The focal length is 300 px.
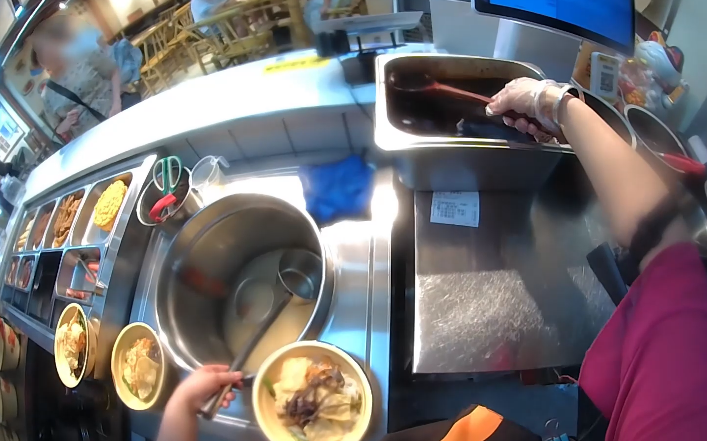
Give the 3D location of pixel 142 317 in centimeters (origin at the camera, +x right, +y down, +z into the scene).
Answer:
(-52.4, 21.3, 57.9)

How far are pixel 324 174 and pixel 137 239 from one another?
54.9cm

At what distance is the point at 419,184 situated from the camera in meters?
0.491

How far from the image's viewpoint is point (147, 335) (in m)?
0.535

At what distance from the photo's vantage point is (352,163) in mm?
682

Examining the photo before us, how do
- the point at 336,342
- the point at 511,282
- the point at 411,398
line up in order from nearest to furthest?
the point at 511,282
the point at 336,342
the point at 411,398

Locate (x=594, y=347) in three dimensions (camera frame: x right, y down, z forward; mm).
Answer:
(225, 109, 195)

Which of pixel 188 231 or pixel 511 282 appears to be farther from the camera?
pixel 188 231

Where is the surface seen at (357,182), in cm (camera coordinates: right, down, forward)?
(0.8, -8.2, 64.2)

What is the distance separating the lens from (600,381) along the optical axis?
177mm

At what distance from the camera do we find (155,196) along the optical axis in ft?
2.175

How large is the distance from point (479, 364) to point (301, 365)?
0.890 feet

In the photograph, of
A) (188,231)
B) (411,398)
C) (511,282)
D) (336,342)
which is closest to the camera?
(511,282)

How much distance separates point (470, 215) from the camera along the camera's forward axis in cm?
46.0

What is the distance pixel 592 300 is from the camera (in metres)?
0.353

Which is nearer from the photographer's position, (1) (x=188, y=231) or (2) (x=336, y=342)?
(2) (x=336, y=342)

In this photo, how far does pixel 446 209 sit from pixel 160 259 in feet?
2.255

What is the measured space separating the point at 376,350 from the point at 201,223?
0.514 metres

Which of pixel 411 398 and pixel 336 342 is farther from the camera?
pixel 411 398

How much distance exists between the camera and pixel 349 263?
0.570 m

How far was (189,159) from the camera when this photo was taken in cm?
75.5

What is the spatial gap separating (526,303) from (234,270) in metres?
0.757

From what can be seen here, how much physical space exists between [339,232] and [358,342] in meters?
0.222
